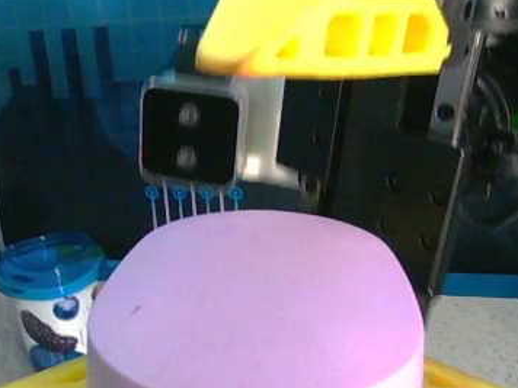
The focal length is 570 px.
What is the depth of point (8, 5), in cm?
68.9
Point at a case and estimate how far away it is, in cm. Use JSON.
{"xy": [256, 371], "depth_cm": 5.9}
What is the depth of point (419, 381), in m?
0.066
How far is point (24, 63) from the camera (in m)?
0.708
